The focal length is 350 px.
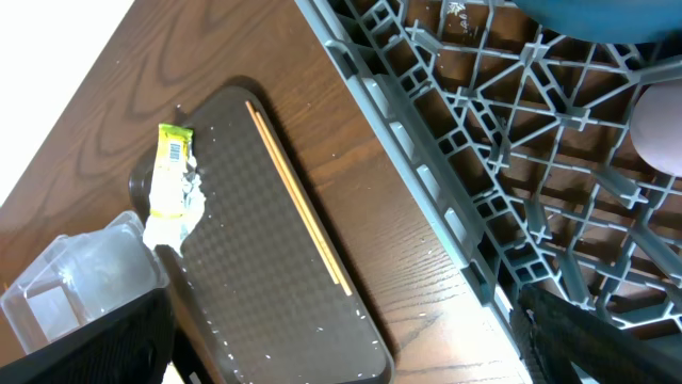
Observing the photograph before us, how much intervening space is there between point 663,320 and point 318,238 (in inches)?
12.55

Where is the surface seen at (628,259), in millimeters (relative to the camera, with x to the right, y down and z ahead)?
(229, 55, 270)

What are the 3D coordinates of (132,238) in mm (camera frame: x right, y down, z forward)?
(-340, 79, 569)

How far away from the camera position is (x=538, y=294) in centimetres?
8.6

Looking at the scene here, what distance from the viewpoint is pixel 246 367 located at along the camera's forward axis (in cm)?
52.4

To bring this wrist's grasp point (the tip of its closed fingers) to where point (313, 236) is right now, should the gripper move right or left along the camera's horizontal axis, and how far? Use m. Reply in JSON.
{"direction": "left", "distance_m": 0.028}

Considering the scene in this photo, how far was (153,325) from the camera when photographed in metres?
0.085

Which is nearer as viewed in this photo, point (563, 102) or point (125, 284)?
point (563, 102)

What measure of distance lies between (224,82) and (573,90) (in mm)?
363

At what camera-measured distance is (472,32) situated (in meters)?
0.291

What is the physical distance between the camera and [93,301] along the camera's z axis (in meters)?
0.647

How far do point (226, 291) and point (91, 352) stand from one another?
0.469 metres

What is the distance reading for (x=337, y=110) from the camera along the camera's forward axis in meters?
0.368

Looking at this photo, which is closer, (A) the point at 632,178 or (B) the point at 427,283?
(A) the point at 632,178

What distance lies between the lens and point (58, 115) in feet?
1.965

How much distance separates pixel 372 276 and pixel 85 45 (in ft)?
1.690

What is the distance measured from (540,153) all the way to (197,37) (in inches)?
15.89

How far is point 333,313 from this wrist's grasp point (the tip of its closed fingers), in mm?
352

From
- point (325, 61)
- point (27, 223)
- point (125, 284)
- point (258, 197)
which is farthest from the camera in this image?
point (27, 223)

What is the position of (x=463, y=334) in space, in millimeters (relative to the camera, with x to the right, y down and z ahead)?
(132, 152, 363)

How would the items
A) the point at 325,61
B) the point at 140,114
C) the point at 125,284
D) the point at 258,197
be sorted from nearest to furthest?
the point at 325,61 < the point at 258,197 < the point at 140,114 < the point at 125,284

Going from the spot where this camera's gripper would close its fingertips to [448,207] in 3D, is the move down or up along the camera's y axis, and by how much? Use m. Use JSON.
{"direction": "up", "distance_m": 0.022}

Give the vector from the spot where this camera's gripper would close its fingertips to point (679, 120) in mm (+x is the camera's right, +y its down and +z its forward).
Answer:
(206, -77, 112)

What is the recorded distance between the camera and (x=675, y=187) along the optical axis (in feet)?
0.835

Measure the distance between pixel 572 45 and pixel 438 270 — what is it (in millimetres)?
229

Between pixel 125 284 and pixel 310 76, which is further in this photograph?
pixel 125 284

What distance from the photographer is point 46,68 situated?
49.3 centimetres
